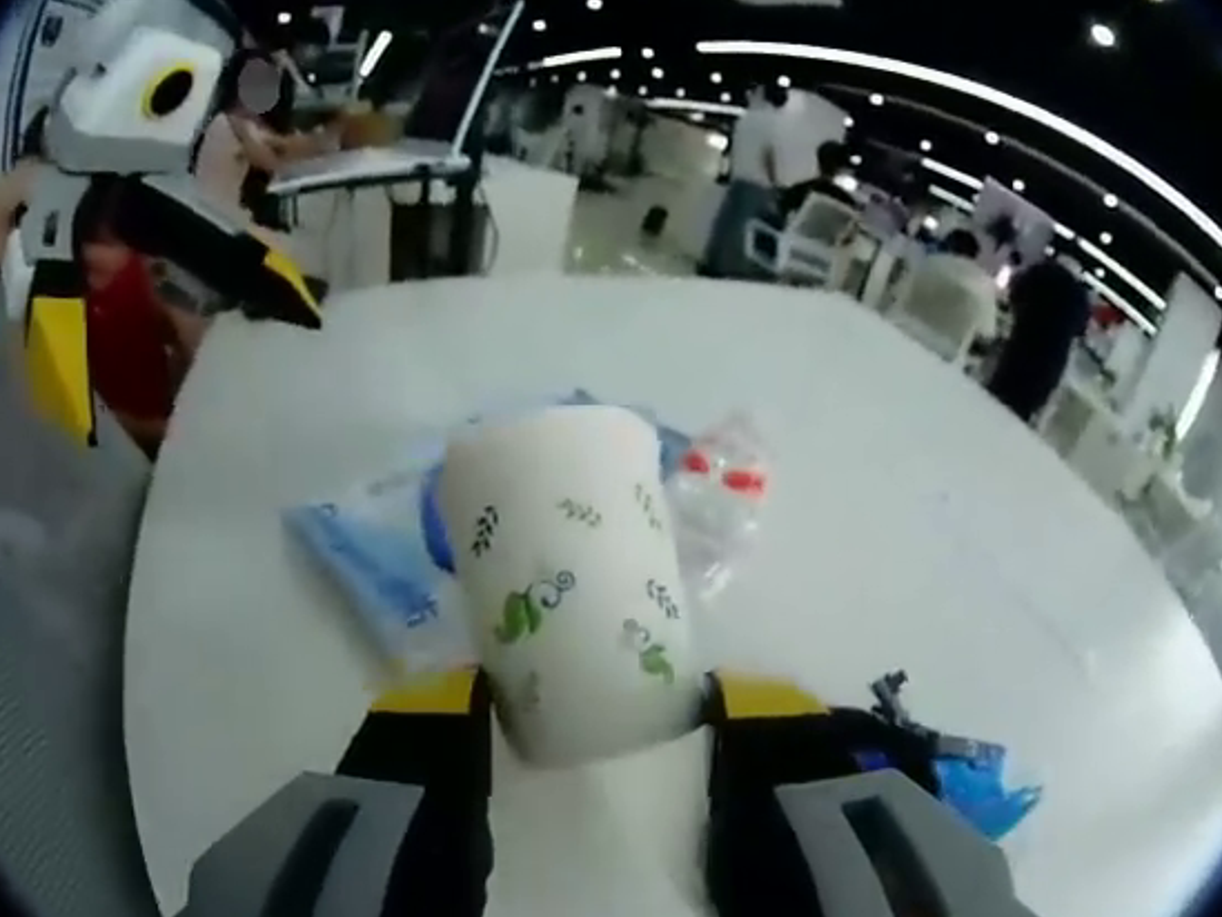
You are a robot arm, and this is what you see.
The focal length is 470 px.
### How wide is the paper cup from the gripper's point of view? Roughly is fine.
~5 centimeters

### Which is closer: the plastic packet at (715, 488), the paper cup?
the paper cup

